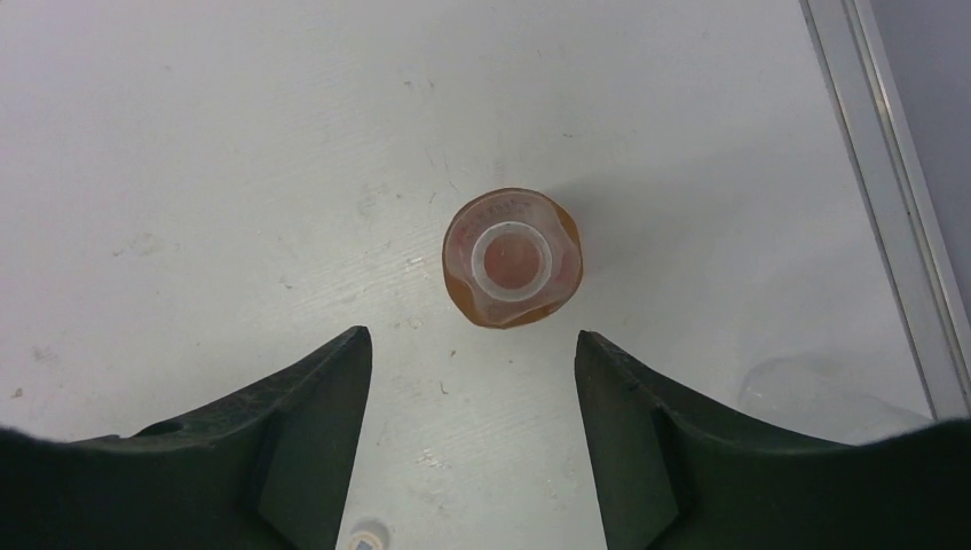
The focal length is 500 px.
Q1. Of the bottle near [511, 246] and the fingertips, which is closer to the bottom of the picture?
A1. The fingertips are closer to the bottom edge than the bottle near [511, 246].

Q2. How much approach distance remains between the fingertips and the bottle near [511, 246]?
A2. Roughly 4.9 cm ahead of the tips.

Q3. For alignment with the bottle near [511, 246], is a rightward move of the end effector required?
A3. Yep

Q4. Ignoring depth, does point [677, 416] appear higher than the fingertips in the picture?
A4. Nope.

